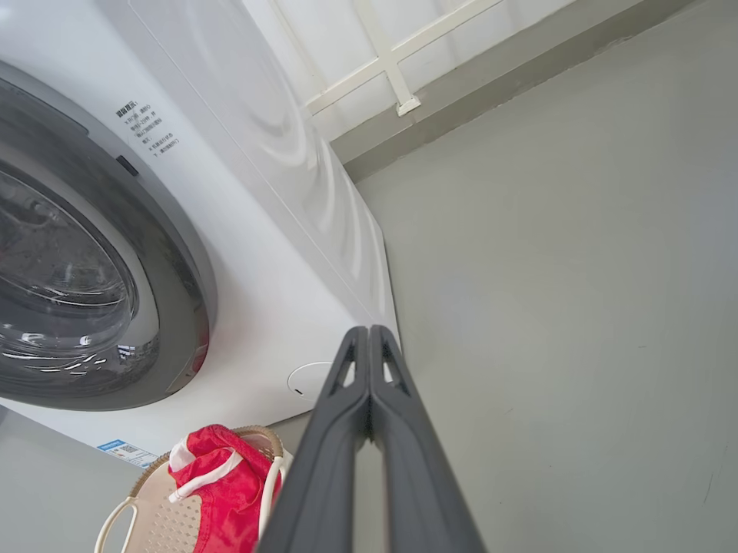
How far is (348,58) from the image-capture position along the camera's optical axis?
1095 mm

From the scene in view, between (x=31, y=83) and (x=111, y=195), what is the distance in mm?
105

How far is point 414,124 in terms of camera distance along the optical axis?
3.607 ft

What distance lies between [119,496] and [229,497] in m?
0.511

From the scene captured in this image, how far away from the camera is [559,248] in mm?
637

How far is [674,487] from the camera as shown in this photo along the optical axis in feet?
1.197

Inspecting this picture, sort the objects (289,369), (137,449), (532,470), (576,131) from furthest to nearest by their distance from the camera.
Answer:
(576,131) → (137,449) → (289,369) → (532,470)

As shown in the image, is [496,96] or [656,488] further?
[496,96]

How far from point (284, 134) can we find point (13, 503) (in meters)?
1.281

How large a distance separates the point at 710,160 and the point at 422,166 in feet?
2.044

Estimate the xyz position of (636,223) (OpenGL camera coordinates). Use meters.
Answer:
(0.417, 0.082, -0.594)

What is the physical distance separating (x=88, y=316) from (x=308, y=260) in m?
0.354

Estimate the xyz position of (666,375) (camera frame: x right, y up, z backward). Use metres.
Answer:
(0.339, -0.114, -0.432)

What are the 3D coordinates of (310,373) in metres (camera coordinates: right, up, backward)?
(-0.088, -0.146, -0.564)

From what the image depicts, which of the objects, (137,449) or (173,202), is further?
(137,449)

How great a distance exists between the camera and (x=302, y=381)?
0.576 m

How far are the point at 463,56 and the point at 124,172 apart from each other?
117.5cm

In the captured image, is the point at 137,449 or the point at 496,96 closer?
the point at 137,449

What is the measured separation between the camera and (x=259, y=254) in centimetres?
41.8

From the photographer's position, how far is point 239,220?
15.26 inches

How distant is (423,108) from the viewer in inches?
44.90

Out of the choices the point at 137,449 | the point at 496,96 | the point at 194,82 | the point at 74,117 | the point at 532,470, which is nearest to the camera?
the point at 74,117

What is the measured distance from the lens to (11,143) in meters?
0.292
